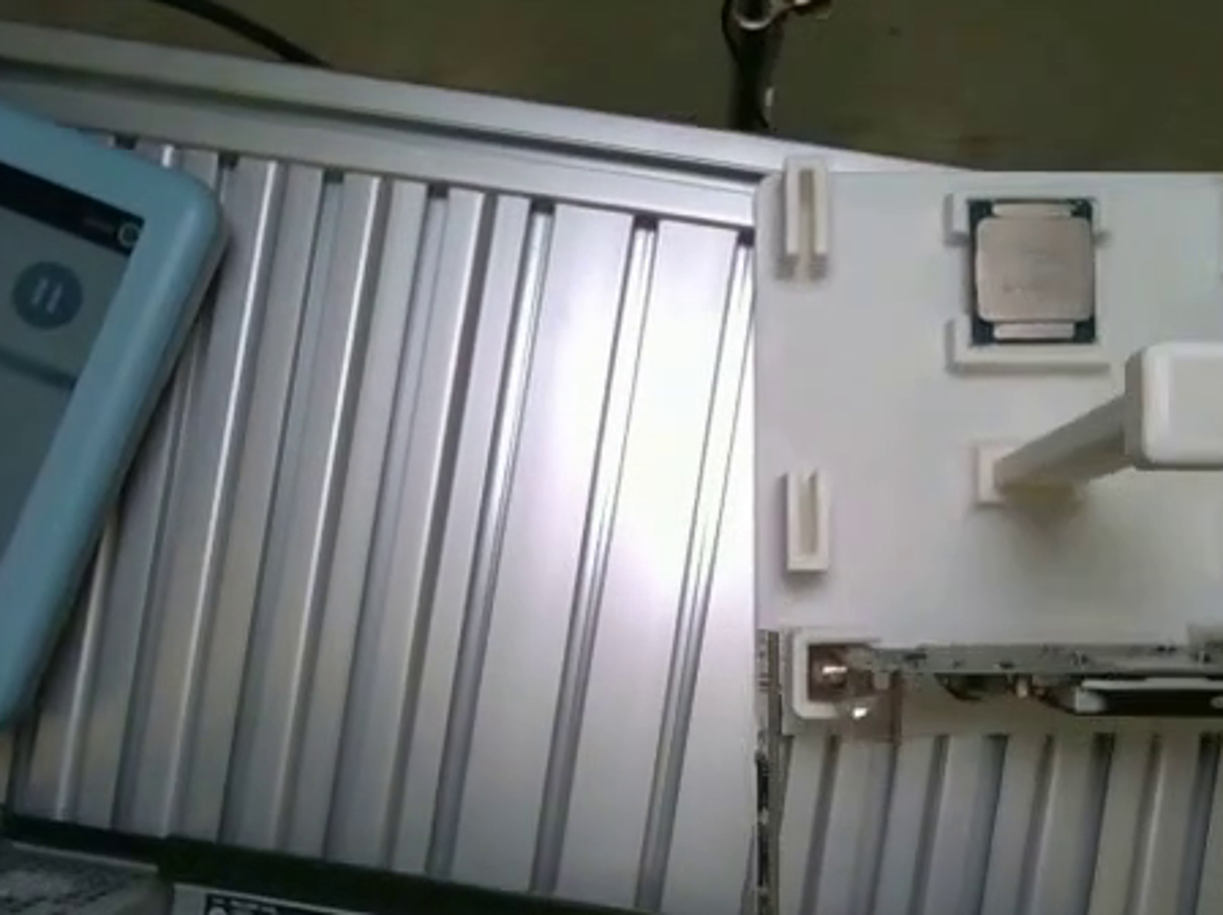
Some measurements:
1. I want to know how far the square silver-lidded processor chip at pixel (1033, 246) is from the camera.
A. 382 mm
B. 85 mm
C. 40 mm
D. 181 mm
A
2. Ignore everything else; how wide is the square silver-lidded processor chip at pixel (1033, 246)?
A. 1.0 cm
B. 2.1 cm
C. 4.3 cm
C
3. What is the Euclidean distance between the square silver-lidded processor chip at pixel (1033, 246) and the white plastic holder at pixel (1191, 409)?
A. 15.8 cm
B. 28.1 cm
A
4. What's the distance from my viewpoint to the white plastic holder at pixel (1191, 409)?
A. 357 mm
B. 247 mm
B
